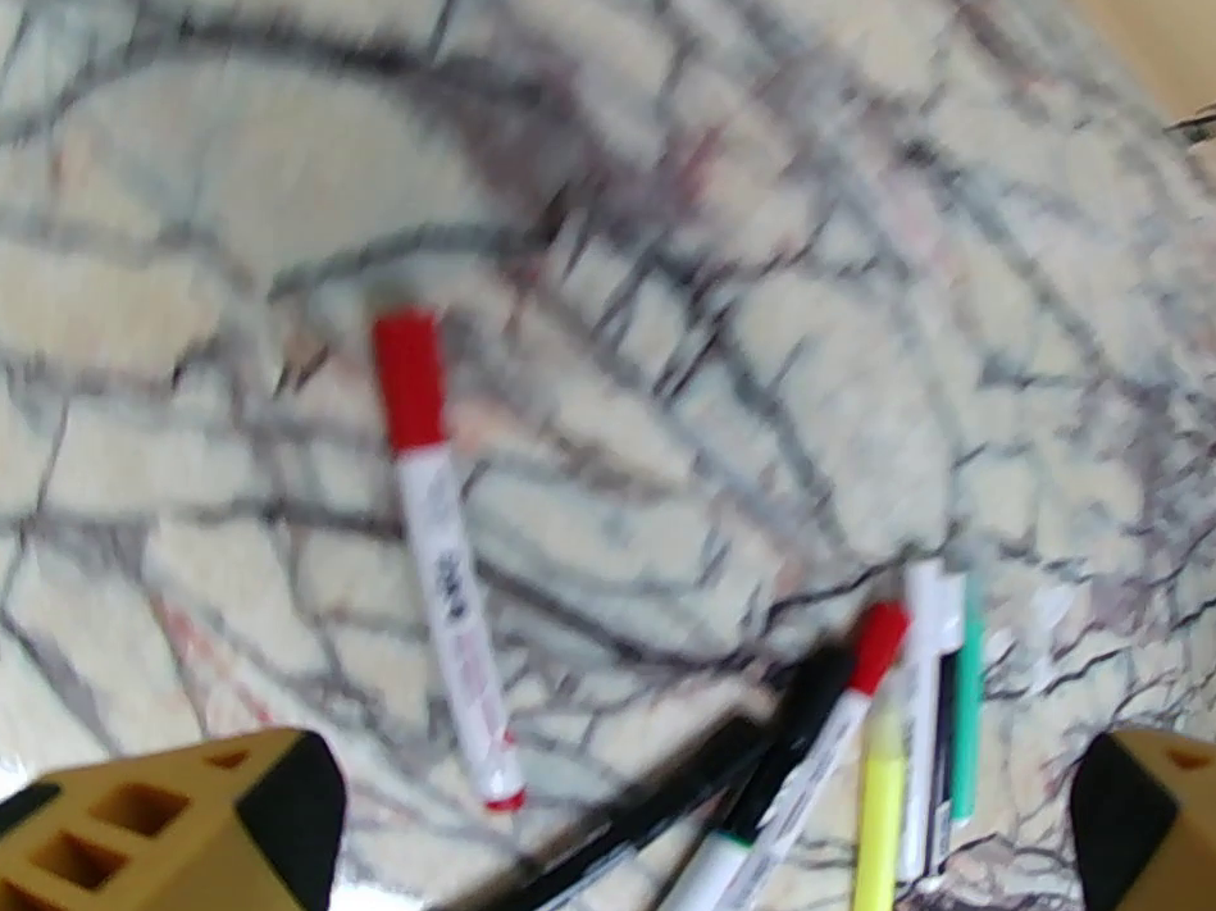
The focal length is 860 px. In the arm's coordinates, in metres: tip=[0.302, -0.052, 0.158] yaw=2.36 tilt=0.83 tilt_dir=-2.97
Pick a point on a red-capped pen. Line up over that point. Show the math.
Red-capped pen: pixel (436, 545)
Going straight down, the gripper lands at: (377, 615)
Gap right in the picture ≈ 0.015 m
Gap up in the picture ≈ 0.020 m
Picture right, in the arm's axes = (cos(yaw), sin(yaw)) = (cos(2.36), sin(2.36)) = (-0.710, 0.704)
Picture up, in the arm's axes = (-sin(yaw), cos(yaw)) = (-0.704, -0.710)
Move = gap right × picture right + gap up × picture up = 0.015 × (-0.710, 0.704) + 0.020 × (-0.704, -0.710) = (-0.025, -0.004) m
Target = tip + move = (0.302, -0.052) + (-0.025, -0.004) = (0.277, -0.056) m
Length of the move = √((-0.025)² + (-0.004)²) = 0.025 m
Already lined up (within 0.02 m)? 0.025 ≥ 0.02, so no
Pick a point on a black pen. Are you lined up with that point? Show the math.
Black pen: pixel (584, 853)
Going straight down, the gripper lands at: (377, 615)
Gap right in the picture ≈ 0.058 m
Gap up in the picture ≈ -0.077 m
Picture right, in the arm's axes = (cos(yaw), sin(yaw)) = (cos(2.36), sin(2.36)) = (-0.710, 0.704)
Picture up, in the arm's axes = (-sin(yaw), cos(yaw)) = (-0.704, -0.710)
Move = gap right × picture right + gap up × picture up = 0.058 × (-0.710, 0.704) + (-0.077) × (-0.704, -0.710) = (0.013, 0.096) m
Target = tip + move = (0.302, -0.052) + (0.013, 0.096) = (0.315, 0.044) m
Length of the move = √(0.013² + 0.096²) = 0.097 m
Lined up (within 0.02 m)? 0.097 ≥ 0.02, so no
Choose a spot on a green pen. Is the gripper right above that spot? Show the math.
Green pen: pixel (968, 698)
Going straight down, the gripper lands at: (377, 615)
Gap right in the picture ≈ 0.232 m
Gap up in the picture ≈ -0.051 m
Picture right, in the arm's axes = (cos(yaw), sin(yaw)) = (cos(2.36), sin(2.36)) = (-0.710, 0.704)
Picture up, in the arm's axes = (-sin(yaw), cos(yaw)) = (-0.704, -0.710)
Move = gap right × picture right + gap up × picture up = 0.232 × (-0.710, 0.704) + (-0.051) × (-0.704, -0.710) = (-0.129, 0.200) m
Target = tip + move = (0.302, -0.052) + (-0.129, 0.200) = (0.173, 0.148) m
Length of the move = √((-0.129)² + 0.200²) = 0.238 m
Lined up (within 0.02 m)? 0.238 ≥ 0.02, so no
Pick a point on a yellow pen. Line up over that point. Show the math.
Yellow pen: pixel (874, 847)
Going straight down, the gripper lands at: (377, 615)
Gap right in the picture ≈ 0.183 m
Gap up in the picture ≈ -0.106 m
Picture right, in the arm's axes = (cos(yaw), sin(yaw)) = (cos(2.36), sin(2.36)) = (-0.710, 0.704)
Picture up, in the arm's axes = (-sin(yaw), cos(yaw)) = (-0.704, -0.710)
Move = gap right × picture right + gap up × picture up = 0.183 × (-0.710, 0.704) + (-0.106) × (-0.704, -0.710) = (-0.055, 0.204) m
Target = tip + move = (0.302, -0.052) + (-0.055, 0.204) = (0.247, 0.152) m
Length of the move = √((-0.055)² + 0.204²) = 0.211 m
Already lined up (within 0.02 m)? 0.211 ≥ 0.02, so no
